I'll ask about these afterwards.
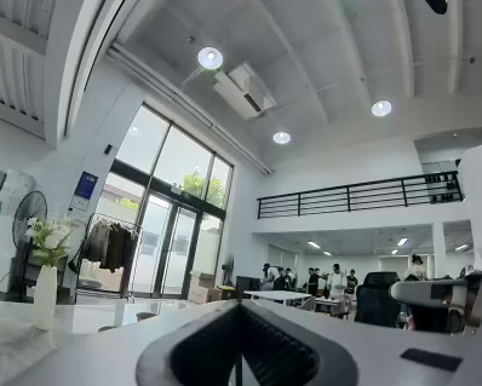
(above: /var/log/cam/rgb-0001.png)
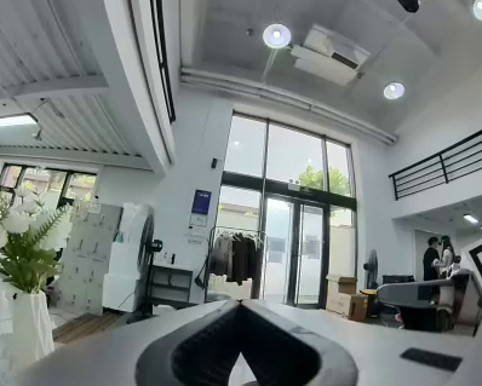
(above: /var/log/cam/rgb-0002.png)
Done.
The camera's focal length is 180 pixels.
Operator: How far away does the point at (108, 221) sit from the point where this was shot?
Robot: 8.1 feet.
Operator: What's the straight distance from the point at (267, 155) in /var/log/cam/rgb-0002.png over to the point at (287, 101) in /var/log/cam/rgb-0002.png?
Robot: 4.8 feet.
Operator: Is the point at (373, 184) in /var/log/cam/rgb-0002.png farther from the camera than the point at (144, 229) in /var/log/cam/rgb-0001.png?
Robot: Yes.
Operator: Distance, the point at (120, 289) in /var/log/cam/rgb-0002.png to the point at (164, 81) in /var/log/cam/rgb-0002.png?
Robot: 11.1 feet.
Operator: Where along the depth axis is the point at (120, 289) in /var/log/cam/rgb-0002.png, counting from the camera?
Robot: 6.9 feet.
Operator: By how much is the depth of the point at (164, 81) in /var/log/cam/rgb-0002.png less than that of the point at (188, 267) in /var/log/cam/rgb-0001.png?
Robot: 5.6 feet.
